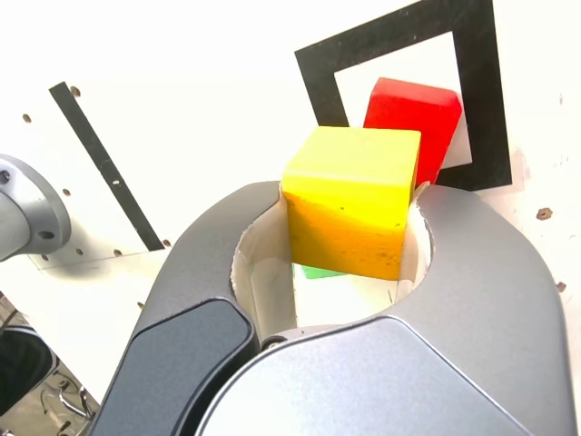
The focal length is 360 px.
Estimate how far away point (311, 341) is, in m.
0.061
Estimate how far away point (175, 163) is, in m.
0.263
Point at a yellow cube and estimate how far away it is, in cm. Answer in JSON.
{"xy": [349, 181], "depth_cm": 10.1}
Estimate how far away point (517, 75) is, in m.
0.172
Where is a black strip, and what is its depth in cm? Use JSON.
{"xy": [61, 94], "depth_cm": 26.3}
